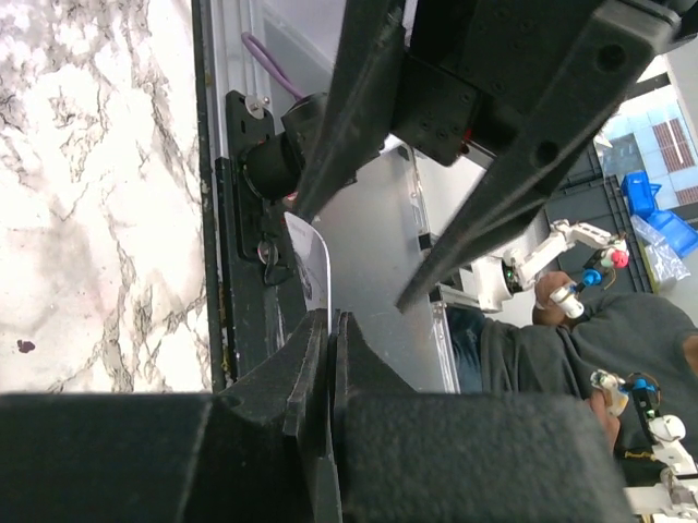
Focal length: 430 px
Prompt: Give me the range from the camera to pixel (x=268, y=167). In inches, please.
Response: 17.3 in

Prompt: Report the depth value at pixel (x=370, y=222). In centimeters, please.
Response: 71.6 cm

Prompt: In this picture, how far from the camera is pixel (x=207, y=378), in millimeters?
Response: 365 mm

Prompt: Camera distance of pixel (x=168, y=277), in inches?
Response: 14.1 in

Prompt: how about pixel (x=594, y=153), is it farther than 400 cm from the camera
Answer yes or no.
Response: no

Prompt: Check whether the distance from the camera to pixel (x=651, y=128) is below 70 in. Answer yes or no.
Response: no

